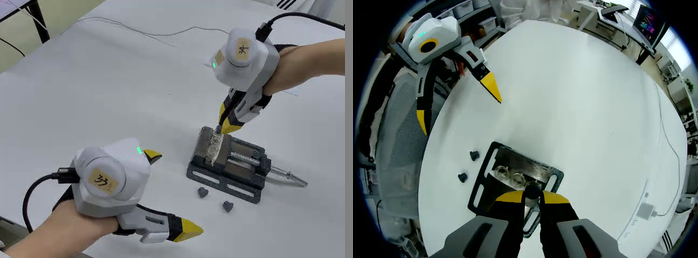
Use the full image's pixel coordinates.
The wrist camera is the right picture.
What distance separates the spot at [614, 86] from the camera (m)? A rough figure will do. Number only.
0.22
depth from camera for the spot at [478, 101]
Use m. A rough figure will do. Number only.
0.22
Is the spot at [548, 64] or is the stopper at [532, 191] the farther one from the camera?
spot at [548, 64]
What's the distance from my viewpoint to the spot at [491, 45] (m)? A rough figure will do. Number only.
0.26
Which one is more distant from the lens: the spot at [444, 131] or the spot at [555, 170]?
spot at [444, 131]
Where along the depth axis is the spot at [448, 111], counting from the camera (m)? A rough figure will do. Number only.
0.22
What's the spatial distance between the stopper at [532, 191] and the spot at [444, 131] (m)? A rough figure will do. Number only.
0.23
